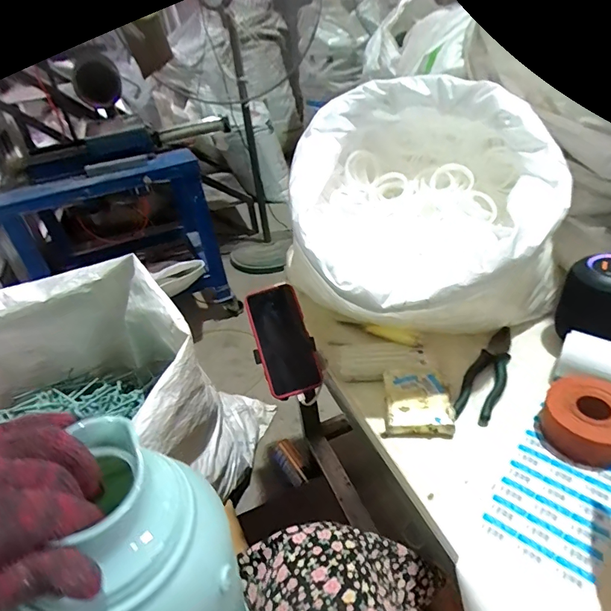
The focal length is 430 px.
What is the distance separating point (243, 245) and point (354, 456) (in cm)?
151.3

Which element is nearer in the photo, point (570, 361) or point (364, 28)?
point (570, 361)

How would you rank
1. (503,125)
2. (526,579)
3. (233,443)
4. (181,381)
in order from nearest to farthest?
(526,579) → (503,125) → (181,381) → (233,443)

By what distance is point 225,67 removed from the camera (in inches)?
84.99

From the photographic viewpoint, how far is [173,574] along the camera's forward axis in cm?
26.0

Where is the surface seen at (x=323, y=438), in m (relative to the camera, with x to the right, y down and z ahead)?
(0.046, 0.342, 1.110)

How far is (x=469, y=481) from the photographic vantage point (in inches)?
19.86

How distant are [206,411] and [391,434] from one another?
41.5 centimetres

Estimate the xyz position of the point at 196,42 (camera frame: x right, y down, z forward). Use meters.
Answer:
(-0.616, -1.481, 2.433)

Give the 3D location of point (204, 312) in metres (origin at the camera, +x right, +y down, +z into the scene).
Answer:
(-0.451, 0.031, 1.930)

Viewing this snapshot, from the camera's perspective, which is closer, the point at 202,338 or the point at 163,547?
the point at 163,547

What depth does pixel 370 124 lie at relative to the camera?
71.6 cm

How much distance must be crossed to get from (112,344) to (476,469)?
953 millimetres

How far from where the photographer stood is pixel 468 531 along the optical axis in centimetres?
45.5

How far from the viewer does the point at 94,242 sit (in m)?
2.35

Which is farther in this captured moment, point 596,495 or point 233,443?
point 233,443

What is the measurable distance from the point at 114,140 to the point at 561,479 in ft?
4.69

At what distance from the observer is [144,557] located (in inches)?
9.75

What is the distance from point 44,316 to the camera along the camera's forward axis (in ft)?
3.27

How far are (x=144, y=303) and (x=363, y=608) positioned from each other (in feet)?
2.11

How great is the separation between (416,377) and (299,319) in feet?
0.63

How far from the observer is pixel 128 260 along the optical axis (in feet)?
2.97

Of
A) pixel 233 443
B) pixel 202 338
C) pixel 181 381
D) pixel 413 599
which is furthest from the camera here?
pixel 202 338
